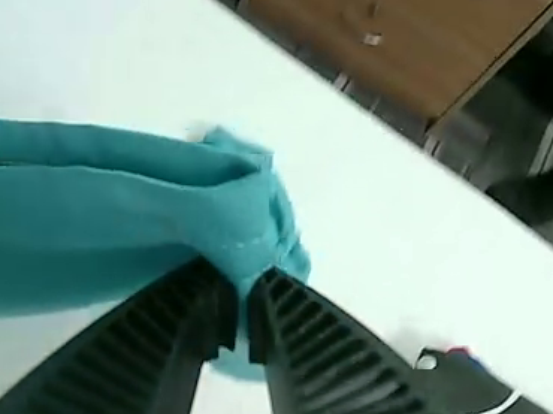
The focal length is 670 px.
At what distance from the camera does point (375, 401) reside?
0.095 metres

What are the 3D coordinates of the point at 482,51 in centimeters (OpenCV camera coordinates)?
(40.9, -31.0, 133.5)

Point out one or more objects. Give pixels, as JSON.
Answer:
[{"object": "dark green shirt", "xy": [78, 220]}, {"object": "teal shirt", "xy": [48, 230]}]

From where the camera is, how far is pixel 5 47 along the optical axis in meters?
0.431

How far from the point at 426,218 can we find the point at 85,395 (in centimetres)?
40.3

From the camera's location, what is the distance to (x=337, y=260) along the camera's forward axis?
44.0 centimetres

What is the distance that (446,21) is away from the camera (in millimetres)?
1337

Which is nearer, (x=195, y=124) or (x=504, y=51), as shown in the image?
(x=195, y=124)

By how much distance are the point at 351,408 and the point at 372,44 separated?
4.736ft

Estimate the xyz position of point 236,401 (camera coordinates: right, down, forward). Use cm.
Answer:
(-2.2, 10.9, 38.2)

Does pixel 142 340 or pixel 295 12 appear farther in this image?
pixel 295 12

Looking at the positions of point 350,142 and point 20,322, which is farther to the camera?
point 350,142

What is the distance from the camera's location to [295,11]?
1523mm

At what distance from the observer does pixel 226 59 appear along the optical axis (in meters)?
0.481

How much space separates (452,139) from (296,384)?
148.0 cm

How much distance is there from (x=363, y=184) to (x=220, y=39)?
14.9 cm

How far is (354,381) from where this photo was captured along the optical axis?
10.0 cm

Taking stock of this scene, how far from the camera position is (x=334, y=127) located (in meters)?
0.484
